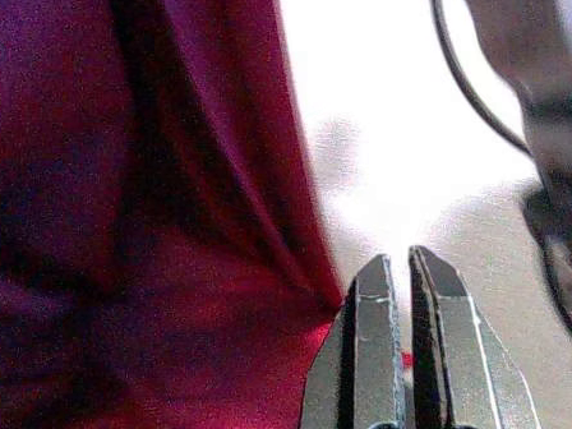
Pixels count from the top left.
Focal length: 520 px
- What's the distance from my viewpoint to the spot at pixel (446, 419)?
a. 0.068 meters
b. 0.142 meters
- a.
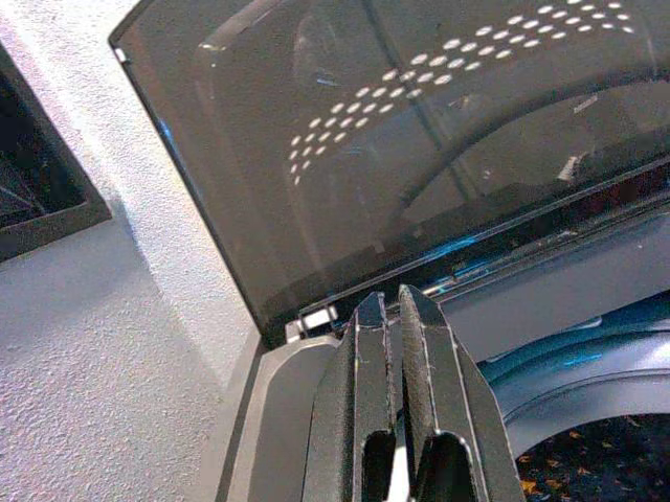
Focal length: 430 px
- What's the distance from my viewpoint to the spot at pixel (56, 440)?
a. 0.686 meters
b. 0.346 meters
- b.
